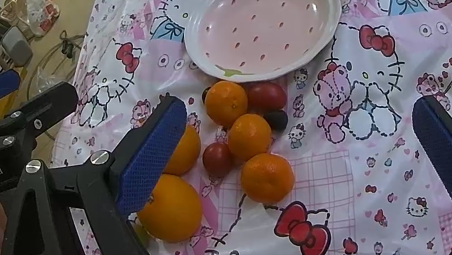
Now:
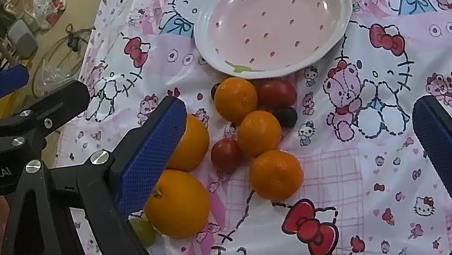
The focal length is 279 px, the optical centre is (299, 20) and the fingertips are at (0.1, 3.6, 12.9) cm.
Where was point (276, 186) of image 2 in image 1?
[267, 189]
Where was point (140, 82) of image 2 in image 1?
[132, 88]
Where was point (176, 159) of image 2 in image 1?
[172, 161]
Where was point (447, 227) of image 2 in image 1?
[440, 227]
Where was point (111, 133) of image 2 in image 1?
[104, 139]
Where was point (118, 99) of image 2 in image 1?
[111, 105]
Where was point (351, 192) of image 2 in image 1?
[342, 194]
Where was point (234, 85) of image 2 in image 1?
[224, 89]
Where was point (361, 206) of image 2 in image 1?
[352, 208]
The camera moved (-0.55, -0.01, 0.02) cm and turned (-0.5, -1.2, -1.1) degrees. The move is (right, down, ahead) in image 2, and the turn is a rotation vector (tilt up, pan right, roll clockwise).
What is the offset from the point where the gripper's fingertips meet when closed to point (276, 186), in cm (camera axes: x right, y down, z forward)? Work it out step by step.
Same point in image 1: (267, 189)
Lens distortion: too large to triangulate
Depth by eye ≈ 18.7 cm
Right of the camera ≈ -1.7 cm
Down from the camera ≈ 12.7 cm
Offset = (right, down, depth) - fingertips = (-1.7, 12.7, 18.7) - (0.1, 3.6, 12.9) = (-1.8, 9.1, 5.8) cm
Between the fingers? no
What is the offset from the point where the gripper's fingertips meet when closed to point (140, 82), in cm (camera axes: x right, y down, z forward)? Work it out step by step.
Same point in image 1: (132, 88)
Lens distortion: too large to triangulate
Depth by eye ≈ 29.7 cm
Right of the camera ≈ -19.5 cm
Down from the camera ≈ 7.7 cm
Offset = (right, down, depth) - fingertips = (-19.5, 7.7, 29.7) - (0.1, 3.6, 12.9) = (-19.6, 4.1, 16.8) cm
Between the fingers? no
